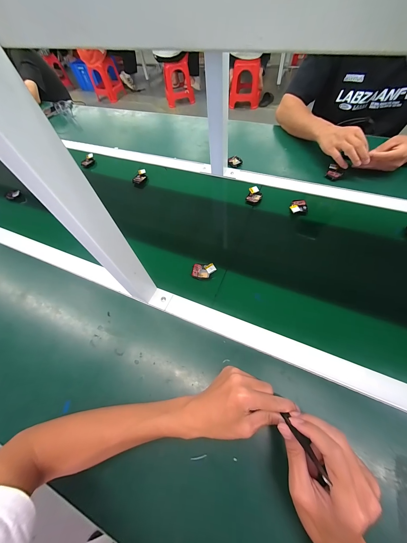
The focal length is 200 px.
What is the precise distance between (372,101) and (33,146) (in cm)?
97.5

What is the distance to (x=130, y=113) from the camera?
0.89m

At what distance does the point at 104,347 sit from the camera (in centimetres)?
38.7

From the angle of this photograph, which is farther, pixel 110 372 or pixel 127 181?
pixel 127 181

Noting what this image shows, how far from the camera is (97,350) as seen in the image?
38.5cm

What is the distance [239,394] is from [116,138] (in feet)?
3.29

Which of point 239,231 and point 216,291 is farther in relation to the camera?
point 239,231

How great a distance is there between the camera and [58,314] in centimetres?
43.8

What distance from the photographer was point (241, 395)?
264 mm

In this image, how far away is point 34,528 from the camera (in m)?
0.74

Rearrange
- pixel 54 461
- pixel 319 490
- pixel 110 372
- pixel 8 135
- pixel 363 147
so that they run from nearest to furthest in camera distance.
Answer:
pixel 8 135 < pixel 319 490 < pixel 54 461 < pixel 110 372 < pixel 363 147

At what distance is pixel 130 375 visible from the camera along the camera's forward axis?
36.1 centimetres

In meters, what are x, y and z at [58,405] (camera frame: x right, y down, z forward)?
(-0.247, 0.227, 0.346)

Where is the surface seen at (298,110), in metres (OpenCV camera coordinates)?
(0.299, -0.506, 0.639)

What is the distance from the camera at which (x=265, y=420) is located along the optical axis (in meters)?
0.28

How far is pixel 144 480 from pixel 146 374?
13.8 cm

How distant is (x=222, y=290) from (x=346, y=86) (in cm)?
81.1

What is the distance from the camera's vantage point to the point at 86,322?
1.378ft

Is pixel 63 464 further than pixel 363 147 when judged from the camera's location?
No

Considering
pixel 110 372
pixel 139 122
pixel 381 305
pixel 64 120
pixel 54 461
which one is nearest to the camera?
pixel 54 461

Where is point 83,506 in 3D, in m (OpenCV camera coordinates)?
(-0.165, 0.323, 0.279)

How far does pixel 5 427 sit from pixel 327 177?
88.4cm

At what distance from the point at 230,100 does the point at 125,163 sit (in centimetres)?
219.2
